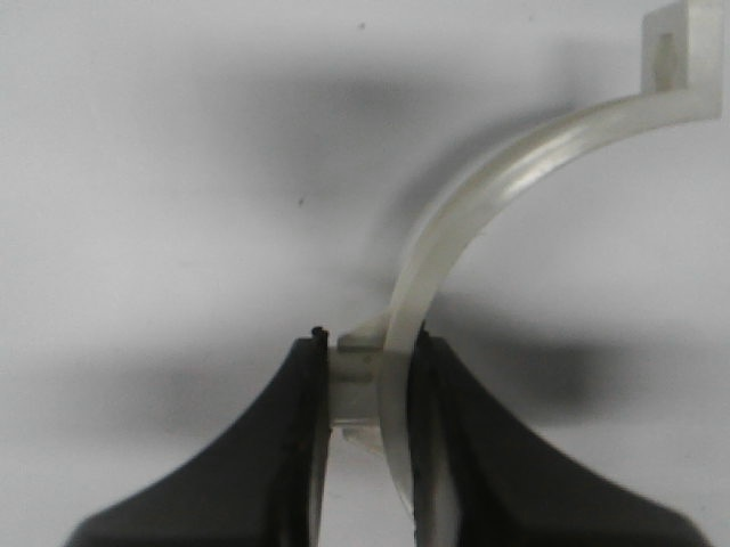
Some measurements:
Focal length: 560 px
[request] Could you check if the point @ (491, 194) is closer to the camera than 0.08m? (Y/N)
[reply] N
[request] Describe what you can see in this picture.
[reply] Dark gripper fingers reach in from the bottom edge, next to a curved, pale, slightly translucent strip. The strip sweeps up to the right and ends in a squarish block-like tip. Behind it is a plain pale surface with blurry shadows.
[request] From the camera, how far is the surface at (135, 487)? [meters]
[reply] 0.152m
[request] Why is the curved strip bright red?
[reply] The curved strip isn't red; it is a pale, whitish colour.
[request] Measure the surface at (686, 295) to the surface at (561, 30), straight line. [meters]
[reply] 0.085m
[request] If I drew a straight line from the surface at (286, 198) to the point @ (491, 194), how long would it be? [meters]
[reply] 0.056m
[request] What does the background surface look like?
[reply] It is a plain, pale grey-white surface with soft shadows and a few small dark specks.
